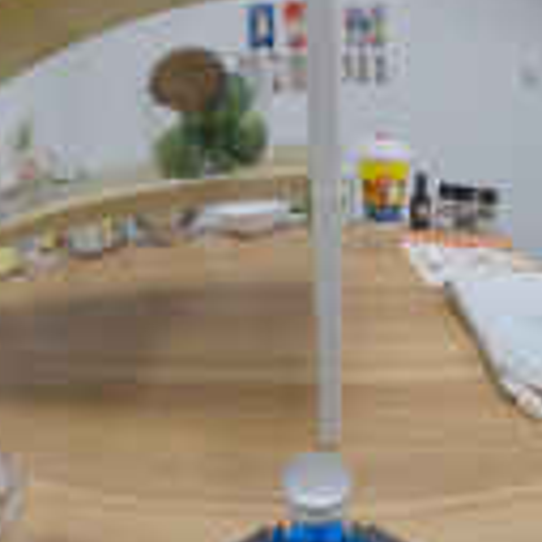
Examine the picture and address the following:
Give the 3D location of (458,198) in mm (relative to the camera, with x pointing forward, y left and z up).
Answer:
(563, -306, 135)

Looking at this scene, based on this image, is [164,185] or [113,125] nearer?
[164,185]

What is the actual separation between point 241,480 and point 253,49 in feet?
6.575

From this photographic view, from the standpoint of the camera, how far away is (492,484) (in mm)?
162

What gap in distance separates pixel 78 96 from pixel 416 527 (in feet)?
7.555

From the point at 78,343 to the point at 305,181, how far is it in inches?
12.47

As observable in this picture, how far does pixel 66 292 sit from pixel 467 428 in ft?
1.726

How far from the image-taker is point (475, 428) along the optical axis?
205 mm

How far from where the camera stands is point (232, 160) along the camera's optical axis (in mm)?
153

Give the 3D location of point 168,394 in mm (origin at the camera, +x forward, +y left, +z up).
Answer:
(267, 80, -91)

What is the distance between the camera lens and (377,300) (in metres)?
0.380

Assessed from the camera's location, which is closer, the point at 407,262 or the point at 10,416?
the point at 10,416

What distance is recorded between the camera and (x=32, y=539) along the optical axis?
146 millimetres

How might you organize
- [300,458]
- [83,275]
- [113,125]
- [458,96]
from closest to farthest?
[300,458]
[83,275]
[458,96]
[113,125]

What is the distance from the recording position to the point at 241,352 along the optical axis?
0.312 meters

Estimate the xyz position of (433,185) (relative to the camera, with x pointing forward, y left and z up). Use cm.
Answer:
(189.8, -86.9, 50.9)

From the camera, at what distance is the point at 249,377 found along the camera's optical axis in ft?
0.912

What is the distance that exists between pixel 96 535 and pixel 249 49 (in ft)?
6.706

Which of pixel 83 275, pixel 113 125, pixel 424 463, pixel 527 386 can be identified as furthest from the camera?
pixel 113 125

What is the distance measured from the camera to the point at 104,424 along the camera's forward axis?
0.241 metres

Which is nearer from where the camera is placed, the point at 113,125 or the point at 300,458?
the point at 300,458

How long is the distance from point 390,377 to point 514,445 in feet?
0.354

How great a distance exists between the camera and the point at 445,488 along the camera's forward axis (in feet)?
0.548
